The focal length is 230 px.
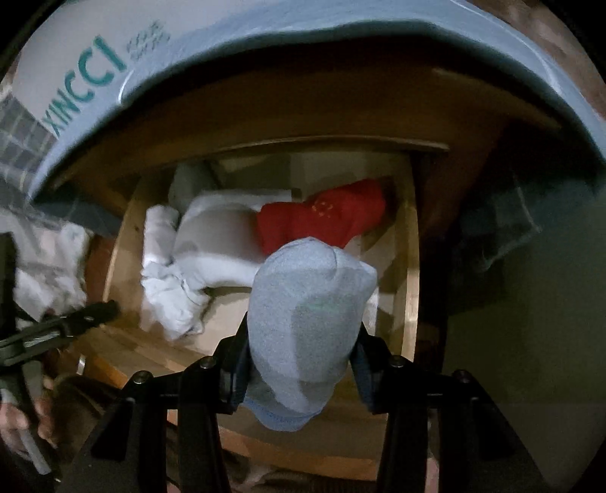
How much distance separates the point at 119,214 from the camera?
0.290 metres

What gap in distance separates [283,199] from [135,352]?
0.252m

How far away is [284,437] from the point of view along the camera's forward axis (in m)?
0.105

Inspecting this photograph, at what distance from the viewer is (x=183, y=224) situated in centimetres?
28.0

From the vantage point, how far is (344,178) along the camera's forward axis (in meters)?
0.285

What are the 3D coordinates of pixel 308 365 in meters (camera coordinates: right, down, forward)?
(0.002, 0.043, 0.087)

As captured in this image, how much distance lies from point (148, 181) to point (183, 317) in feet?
0.736

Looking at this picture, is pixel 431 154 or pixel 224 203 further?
pixel 224 203

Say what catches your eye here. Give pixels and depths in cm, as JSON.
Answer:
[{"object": "light grey rolled underwear", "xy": [311, 303], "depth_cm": 8.2}, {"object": "drawer", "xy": [410, 265], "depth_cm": 16.8}]

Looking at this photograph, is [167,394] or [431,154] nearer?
[167,394]

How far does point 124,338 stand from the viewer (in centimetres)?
21.4

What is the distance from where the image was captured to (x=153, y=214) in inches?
10.96

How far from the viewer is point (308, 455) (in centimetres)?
9.1

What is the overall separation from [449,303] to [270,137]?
0.387m

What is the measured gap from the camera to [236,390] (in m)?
0.072

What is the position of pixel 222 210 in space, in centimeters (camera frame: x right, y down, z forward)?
(-9.4, -5.5, 25.8)

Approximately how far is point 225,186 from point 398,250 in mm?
253

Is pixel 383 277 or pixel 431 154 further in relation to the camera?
pixel 383 277
